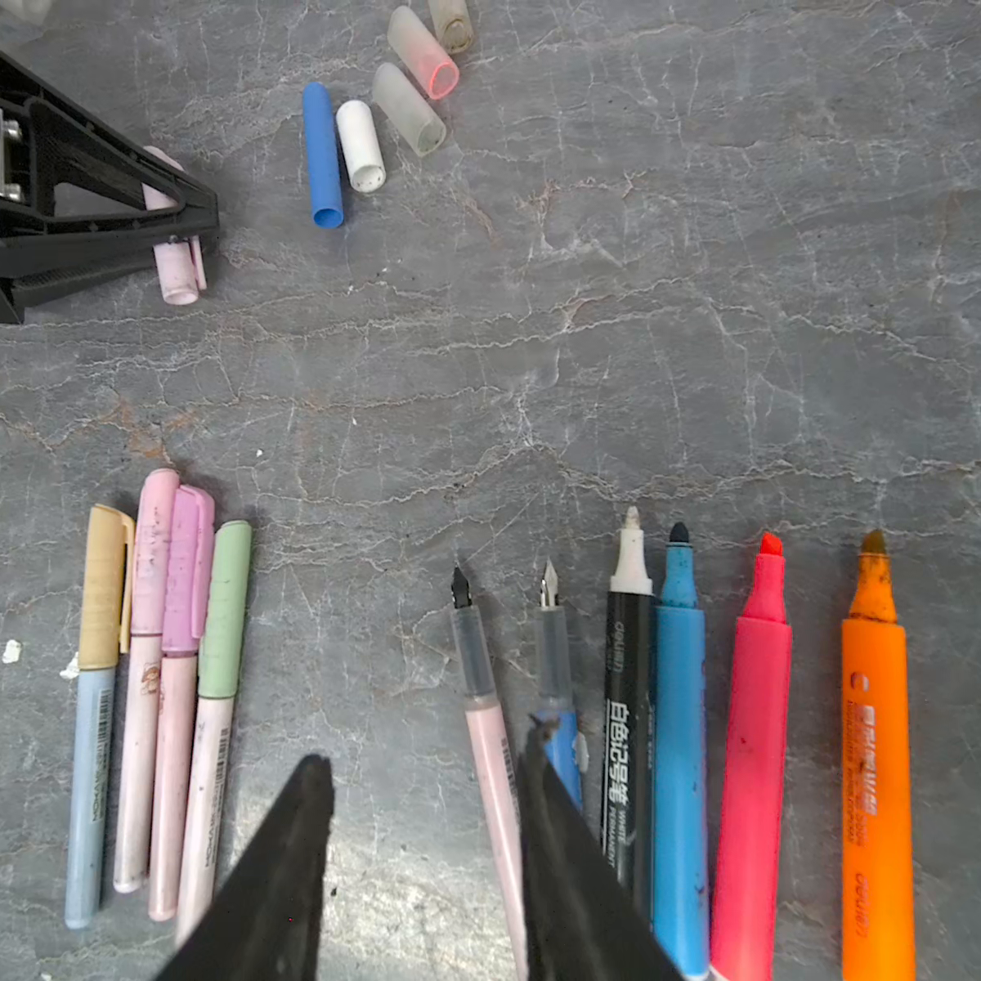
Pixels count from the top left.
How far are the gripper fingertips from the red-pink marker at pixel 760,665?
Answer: 125 mm
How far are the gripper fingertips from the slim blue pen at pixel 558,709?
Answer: 95 mm
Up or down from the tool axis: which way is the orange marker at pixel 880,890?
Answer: down
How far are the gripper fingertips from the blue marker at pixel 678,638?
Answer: 111 mm
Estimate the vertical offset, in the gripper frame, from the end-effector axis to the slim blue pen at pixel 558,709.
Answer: 52 mm down
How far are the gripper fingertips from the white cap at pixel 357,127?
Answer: 229 mm
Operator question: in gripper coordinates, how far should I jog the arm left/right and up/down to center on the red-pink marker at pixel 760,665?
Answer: 103 mm to the right and 33 mm down
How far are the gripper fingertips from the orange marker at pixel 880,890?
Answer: 146 mm
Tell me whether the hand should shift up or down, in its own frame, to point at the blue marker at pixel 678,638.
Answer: down
